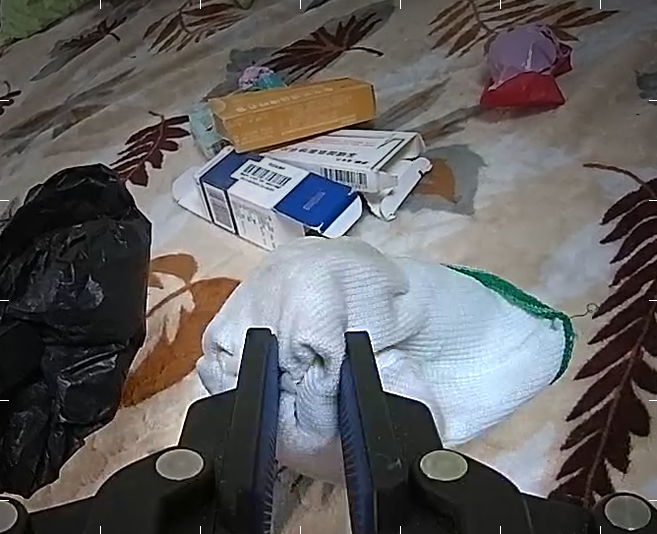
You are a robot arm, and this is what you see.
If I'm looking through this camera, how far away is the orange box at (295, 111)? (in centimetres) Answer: Somewhere near 37.8 cm.
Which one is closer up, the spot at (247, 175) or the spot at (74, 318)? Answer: That's the spot at (74, 318).
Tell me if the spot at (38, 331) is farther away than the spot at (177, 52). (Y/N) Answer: N
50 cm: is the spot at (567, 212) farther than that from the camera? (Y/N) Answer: N
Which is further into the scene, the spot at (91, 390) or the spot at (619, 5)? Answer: Farther: the spot at (619, 5)
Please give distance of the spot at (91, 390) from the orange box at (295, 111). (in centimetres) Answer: Estimated: 24.4 cm.
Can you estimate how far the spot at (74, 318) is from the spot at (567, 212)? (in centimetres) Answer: Best guess: 24.3 cm.
